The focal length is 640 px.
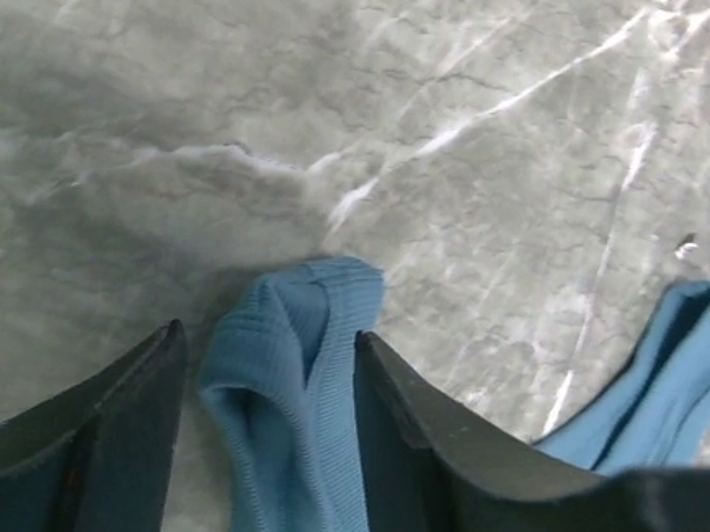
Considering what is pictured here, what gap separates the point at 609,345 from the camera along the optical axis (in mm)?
293

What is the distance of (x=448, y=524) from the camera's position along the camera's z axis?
60 mm

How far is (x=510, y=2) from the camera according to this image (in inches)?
8.66

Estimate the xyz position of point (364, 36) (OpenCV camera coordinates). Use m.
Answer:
(0.003, -0.068, 0.190)

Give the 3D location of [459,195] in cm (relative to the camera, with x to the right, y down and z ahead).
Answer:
(3.5, -2.4, 22.4)

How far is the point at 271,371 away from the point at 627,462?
211 millimetres

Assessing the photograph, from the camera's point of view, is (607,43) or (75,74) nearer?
(75,74)

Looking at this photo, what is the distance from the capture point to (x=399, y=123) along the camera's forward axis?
8.04 inches

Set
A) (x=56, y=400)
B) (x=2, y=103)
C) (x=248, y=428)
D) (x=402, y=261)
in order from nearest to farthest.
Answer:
(x=56, y=400), (x=2, y=103), (x=248, y=428), (x=402, y=261)

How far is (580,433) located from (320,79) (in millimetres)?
196

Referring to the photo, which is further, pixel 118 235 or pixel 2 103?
pixel 118 235

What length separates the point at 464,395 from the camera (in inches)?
9.69

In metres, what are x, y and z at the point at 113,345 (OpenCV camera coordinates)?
(-0.065, 0.021, 0.165)

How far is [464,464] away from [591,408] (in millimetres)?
237

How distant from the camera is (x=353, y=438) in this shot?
207 millimetres

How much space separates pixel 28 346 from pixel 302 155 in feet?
0.299

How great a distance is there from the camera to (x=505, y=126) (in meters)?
0.230

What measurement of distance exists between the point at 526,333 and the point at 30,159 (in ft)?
0.627

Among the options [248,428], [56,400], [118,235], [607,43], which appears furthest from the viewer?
[607,43]

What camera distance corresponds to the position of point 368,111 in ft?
0.645

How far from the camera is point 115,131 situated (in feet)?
0.508

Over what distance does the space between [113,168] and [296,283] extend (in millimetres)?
60

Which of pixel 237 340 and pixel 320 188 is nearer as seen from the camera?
pixel 237 340
